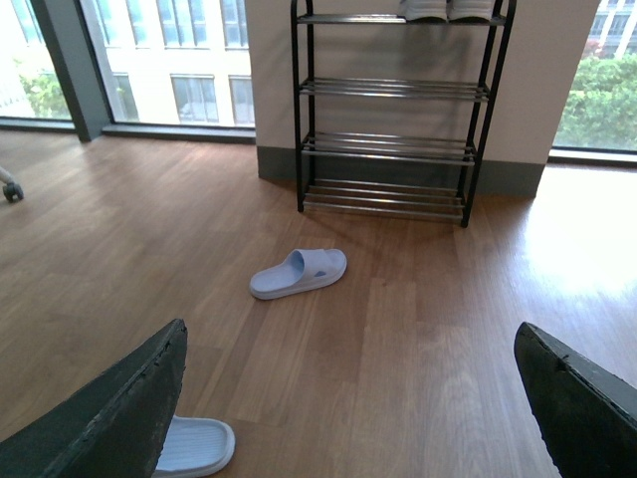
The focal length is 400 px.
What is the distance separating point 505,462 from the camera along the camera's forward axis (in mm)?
578

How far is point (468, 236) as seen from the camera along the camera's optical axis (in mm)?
1090

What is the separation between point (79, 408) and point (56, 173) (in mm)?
1677

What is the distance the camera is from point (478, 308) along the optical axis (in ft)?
2.773

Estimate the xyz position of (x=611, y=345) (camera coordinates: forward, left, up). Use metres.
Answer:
(0.756, -0.564, -0.195)

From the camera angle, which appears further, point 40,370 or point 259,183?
point 259,183

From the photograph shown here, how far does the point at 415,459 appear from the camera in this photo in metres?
0.583

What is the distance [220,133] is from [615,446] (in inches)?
71.42

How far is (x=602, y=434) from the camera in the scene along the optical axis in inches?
2.81

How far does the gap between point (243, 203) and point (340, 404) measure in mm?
762

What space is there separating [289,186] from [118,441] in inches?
51.52

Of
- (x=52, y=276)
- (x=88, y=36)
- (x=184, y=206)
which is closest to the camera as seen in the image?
(x=52, y=276)

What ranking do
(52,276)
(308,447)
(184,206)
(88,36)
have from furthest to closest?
(88,36), (184,206), (52,276), (308,447)

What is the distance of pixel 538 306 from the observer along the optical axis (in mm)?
850

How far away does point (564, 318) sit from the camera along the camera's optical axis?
2.684 feet

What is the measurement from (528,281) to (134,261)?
0.954 meters

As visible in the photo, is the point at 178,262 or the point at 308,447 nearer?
the point at 308,447

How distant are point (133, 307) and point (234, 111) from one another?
3.947ft

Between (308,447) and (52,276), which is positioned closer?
(308,447)

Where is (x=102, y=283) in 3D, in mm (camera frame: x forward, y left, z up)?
(917, 505, -92)

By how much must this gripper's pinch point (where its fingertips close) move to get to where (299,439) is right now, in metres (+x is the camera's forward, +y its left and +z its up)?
(0.511, 0.039, -0.281)

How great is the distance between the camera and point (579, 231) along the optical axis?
111.3 cm

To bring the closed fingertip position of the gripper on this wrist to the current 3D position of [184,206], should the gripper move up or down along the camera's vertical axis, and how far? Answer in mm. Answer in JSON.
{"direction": "up", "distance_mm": 138}

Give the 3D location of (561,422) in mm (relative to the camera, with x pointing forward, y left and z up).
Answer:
(82, -51, -37)

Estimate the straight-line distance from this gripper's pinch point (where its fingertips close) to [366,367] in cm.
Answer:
65.7

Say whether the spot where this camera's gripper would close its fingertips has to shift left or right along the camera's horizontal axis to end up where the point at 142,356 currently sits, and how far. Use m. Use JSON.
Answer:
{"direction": "left", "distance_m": 0.044}

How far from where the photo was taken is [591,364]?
81 mm
